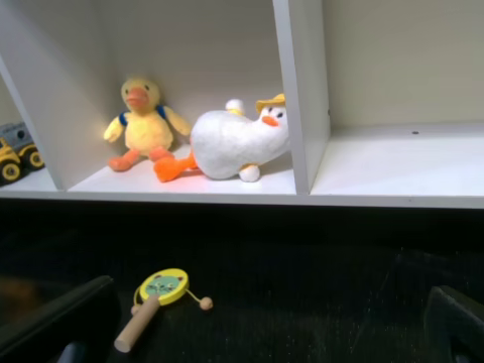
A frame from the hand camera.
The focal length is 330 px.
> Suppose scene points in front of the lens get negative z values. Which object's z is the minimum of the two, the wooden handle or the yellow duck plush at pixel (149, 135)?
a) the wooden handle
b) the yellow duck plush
b
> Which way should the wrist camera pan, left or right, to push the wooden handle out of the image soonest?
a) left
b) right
b
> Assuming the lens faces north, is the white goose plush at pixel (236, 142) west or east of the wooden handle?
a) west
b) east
b
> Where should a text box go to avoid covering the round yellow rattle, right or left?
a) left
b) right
b
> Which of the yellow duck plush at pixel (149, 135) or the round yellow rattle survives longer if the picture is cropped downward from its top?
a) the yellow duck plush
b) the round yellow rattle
b
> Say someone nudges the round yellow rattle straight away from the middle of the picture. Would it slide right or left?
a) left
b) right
a
